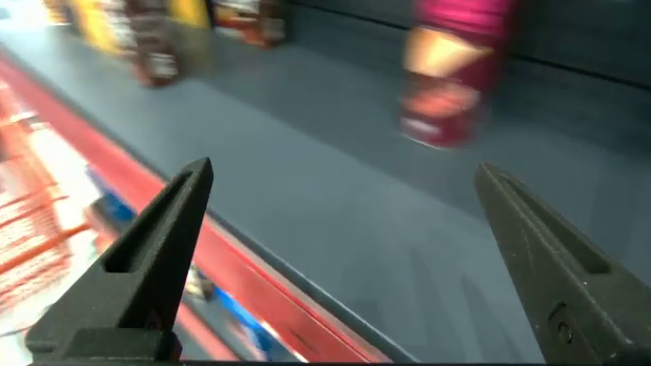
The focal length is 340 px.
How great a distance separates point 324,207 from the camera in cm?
27.8

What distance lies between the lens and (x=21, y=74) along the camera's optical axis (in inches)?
16.89

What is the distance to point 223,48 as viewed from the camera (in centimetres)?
48.8

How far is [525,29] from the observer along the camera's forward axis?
13.13 inches

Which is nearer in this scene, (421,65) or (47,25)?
(421,65)

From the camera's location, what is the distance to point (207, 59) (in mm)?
463

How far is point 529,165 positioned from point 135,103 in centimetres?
41.4

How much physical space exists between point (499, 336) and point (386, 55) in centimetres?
33.8

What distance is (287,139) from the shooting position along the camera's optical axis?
33.9cm

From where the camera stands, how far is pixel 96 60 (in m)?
0.458

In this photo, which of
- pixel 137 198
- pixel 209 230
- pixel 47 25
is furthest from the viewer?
pixel 47 25

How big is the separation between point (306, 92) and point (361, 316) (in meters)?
0.269

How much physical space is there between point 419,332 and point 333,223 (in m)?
0.097

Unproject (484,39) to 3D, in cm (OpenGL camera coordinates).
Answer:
(12.7, 11.5, -27.4)

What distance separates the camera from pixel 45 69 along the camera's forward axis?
438 mm

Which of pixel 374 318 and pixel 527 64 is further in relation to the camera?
pixel 527 64

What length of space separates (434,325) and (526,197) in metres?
0.139

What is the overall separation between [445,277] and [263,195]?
152mm

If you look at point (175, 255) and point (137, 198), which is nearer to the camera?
point (175, 255)

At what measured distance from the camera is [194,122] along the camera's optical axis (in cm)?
35.9

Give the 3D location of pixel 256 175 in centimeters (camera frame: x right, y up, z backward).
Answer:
(-6.1, 0.7, -30.4)

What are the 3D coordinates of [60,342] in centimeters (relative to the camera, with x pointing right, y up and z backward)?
(-4.8, -2.9, -6.1)

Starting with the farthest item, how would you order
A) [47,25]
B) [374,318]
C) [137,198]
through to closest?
[47,25], [137,198], [374,318]
